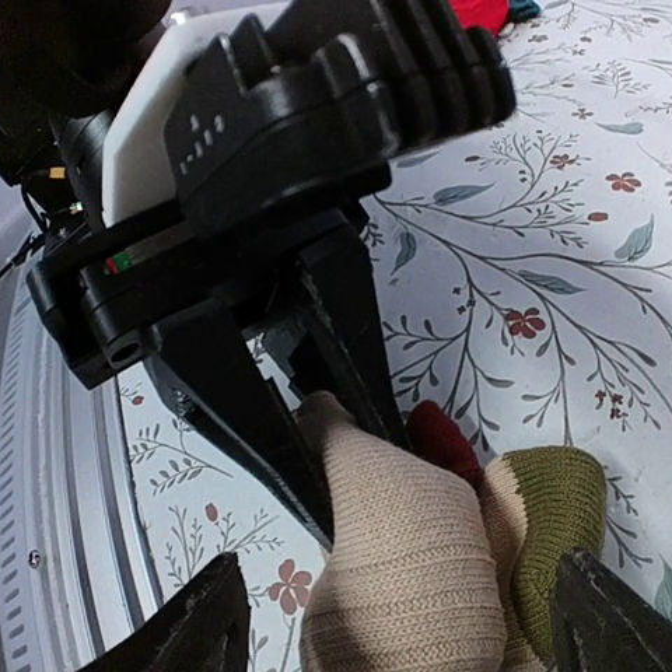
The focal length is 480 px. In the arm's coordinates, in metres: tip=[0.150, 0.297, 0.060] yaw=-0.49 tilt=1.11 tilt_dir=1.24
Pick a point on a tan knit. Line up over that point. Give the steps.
Tan knit: pixel (406, 598)
Spot straight below the gripper: (400, 576)
Error right in the picture ≈ 0.001 m
Error up in the picture ≈ -0.005 m
Picture right, in the arm's axes = (cos(yaw), sin(yaw)) = (cos(-0.49), sin(-0.49)) = (0.882, -0.471)
Picture up, in the arm's axes = (-sin(yaw), cos(yaw)) = (0.471, 0.882)
Move = error right × picture right + error up × picture up = 0.001 × (0.882, -0.471) + (-0.005) × (0.471, 0.882) = (-0.001, -0.005) m
Goal = tip + move = (0.150, 0.297) + (-0.001, -0.005) = (0.149, 0.292) m
Distance to move = √((-0.001)² + (-0.005)²) = 0.005 m
Lined up before the move (within 0.02 m)? 0.005 < 0.02, so yes
